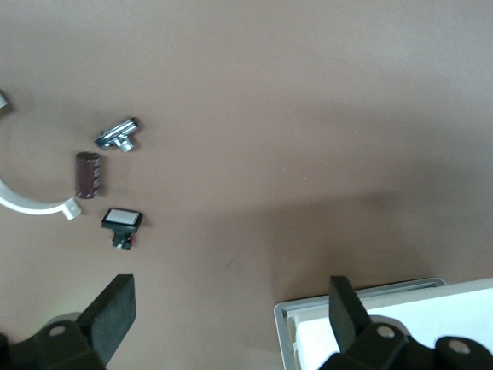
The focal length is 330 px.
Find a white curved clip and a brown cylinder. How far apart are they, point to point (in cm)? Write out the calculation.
White curved clip: at (1, 193), depth ≈ 46.4 cm
Brown cylinder: at (89, 173), depth ≈ 44.7 cm
Difference in the image plane ≈ 13.8 cm
Depth difference = 46.4 - 44.7 = 1.7 cm
Total distance = sqrt(difference in the image plane^2 + depth difference^2) = sqrt(13.8^2 + 1.7^2) = 13.9 cm
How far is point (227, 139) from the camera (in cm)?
45.9
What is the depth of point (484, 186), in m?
0.49
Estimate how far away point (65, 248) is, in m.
0.52
